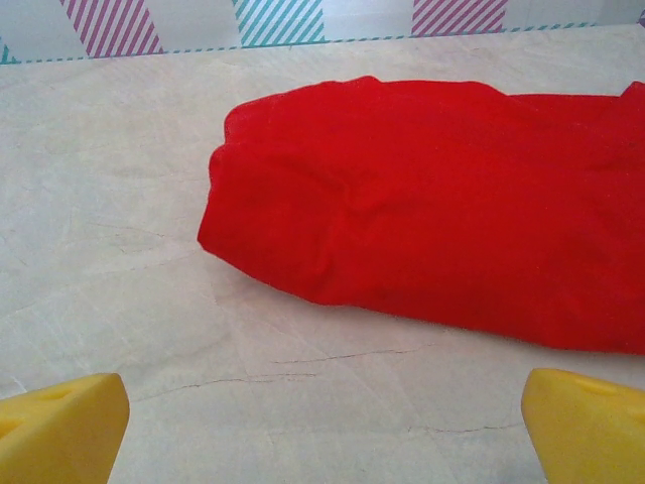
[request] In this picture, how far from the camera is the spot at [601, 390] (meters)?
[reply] The depth is 0.08 m.
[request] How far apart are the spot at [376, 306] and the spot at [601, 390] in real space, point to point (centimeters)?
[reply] Best guess: 10 cm.
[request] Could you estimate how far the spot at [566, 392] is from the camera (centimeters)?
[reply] Its depth is about 8 cm.
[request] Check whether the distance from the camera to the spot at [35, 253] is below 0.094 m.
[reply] no
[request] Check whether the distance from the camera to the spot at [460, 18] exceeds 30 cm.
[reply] yes
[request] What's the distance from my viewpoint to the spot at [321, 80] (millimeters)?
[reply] About 333 mm.
